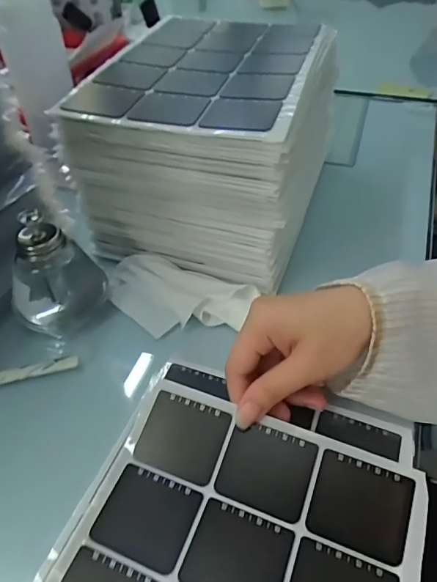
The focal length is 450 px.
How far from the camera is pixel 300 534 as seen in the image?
262 millimetres

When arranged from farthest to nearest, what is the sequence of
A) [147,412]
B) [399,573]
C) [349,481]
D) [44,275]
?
[44,275] > [147,412] > [349,481] > [399,573]

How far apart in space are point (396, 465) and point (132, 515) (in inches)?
6.50

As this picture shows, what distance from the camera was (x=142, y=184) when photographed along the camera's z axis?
381 millimetres

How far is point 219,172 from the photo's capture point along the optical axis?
1.127 ft

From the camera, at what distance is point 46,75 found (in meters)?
0.48

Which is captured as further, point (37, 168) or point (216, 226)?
point (37, 168)

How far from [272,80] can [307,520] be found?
350 millimetres

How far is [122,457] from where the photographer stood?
297 mm

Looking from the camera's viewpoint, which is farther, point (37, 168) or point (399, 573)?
point (37, 168)

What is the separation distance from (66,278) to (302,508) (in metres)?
0.26

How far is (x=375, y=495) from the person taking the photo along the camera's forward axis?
0.882ft

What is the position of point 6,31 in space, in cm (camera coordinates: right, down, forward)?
(-21.5, -26.3, 45.2)

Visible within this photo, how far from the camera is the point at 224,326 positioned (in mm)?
389

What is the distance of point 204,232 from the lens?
39.2cm

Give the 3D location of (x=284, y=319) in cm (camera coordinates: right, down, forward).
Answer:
(4.2, 1.8, 27.9)

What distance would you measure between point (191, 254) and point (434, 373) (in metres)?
0.23

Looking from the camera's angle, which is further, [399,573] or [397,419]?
[397,419]

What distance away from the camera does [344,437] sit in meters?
0.31

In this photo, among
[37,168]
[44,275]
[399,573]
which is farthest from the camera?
[37,168]

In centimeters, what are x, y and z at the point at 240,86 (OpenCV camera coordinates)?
(2.0, -19.2, 41.8)

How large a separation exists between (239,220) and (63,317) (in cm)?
17.7

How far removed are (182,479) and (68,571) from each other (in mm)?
80
